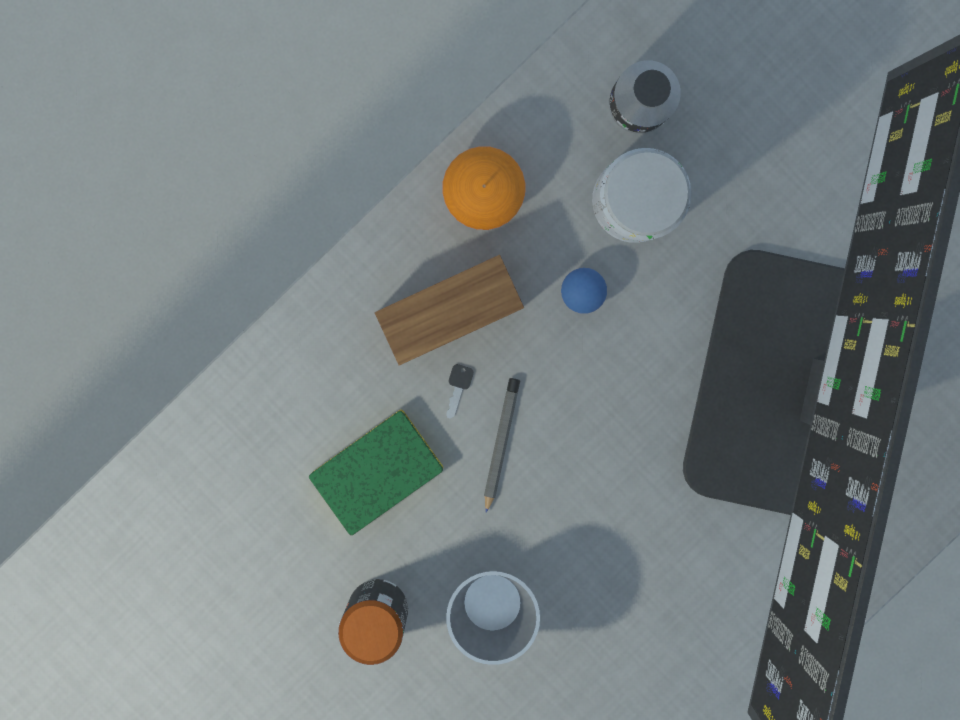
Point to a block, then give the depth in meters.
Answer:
[449, 310], 1.788 meters

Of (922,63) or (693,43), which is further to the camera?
(693,43)

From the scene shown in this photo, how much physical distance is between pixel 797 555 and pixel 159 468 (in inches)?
22.34

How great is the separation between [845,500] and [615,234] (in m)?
0.38

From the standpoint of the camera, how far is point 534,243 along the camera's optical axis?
1.85 m

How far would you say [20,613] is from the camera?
73.12 inches

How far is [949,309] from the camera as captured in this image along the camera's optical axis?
1849mm

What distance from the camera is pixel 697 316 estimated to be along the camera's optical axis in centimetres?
184.9

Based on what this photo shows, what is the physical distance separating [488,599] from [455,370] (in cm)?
20.3

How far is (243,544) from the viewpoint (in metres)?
1.85

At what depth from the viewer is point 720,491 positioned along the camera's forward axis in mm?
1844

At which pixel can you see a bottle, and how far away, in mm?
[644,97], 1707 mm

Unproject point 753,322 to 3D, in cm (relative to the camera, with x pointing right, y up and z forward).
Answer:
(23.8, 3.3, 183.9)

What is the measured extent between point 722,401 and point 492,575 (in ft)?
0.83

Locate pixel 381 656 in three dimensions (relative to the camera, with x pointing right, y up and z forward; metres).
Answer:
(-0.080, -0.241, 1.724)

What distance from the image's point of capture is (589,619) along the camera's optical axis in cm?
185.8

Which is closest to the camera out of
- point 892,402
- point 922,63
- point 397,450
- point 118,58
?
point 892,402

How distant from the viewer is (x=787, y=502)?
1.84 metres

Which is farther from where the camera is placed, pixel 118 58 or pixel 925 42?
pixel 118 58
